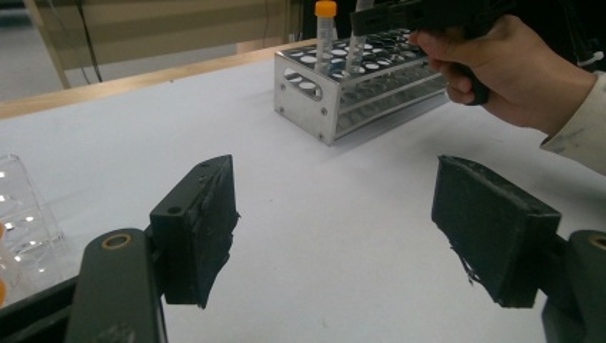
Q1. The spot at pixel (x=79, y=22): less than 30 inches from camera? Answer yes or no.
A1. No

Q2. How far would I have to move to get from the spot at pixel (x=79, y=22) to the spot at pixel (x=36, y=160) in a straight line in inches?
A2. 50.6 inches

Q3. Quick check: how far is the spot at pixel (x=130, y=156) from the spot at pixel (x=300, y=93) in inches?
A3. 7.3 inches

Q4. What is the depth value of the spot at pixel (x=36, y=160) in inches?
A4. 11.5 inches

Q5. what depth is the spot at pixel (x=306, y=103) at
In inches, please.
A5. 13.4 inches

Q6. Camera-to-spot at pixel (x=412, y=320) range in inches?
A6. 7.6 inches

